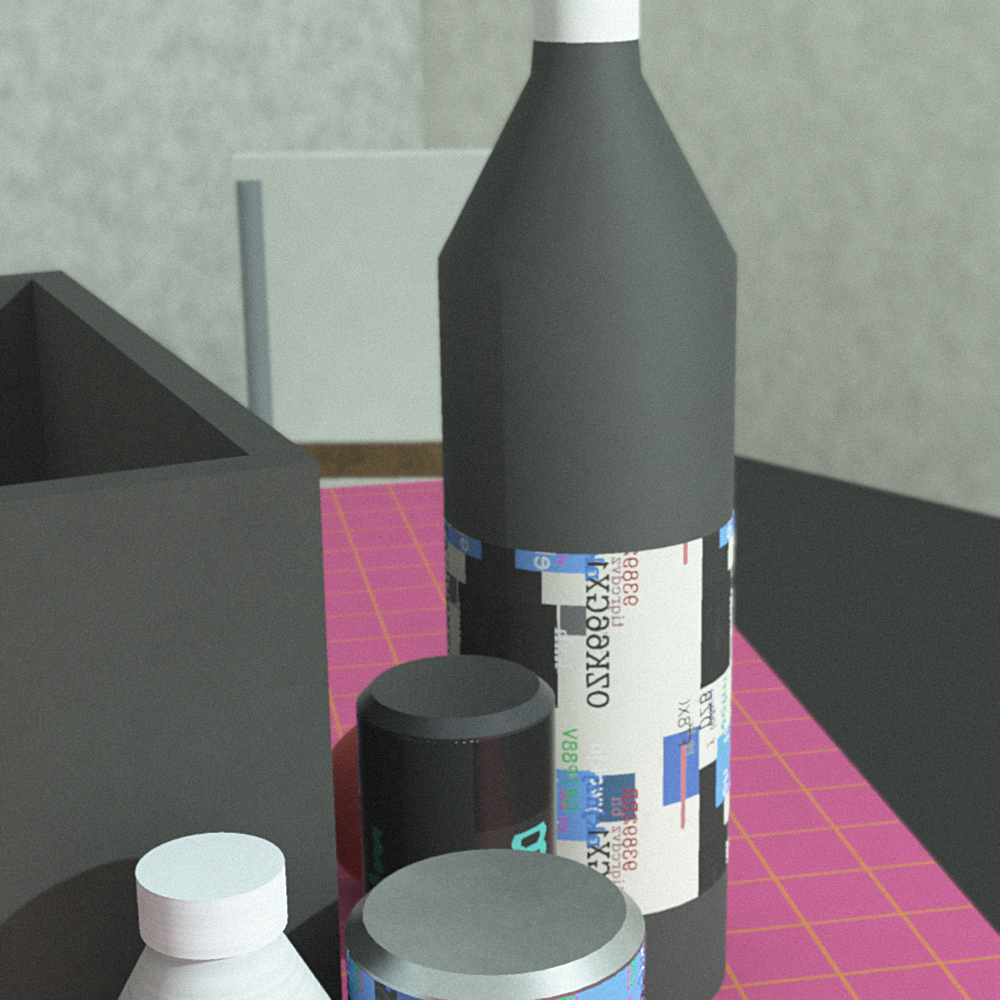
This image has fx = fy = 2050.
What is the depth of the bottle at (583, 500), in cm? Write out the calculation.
Physical size ≈ 8.6 cm
Edge pixels: (443, 500), (733, 500)
Size in the image = 733 − 443 = 290 px
Depth = focal length × physical size / size in the image = 2050 × 8.6 / 290 = 60.8 cm
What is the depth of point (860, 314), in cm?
393.5
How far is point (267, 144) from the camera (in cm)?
444.4
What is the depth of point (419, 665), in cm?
55.7
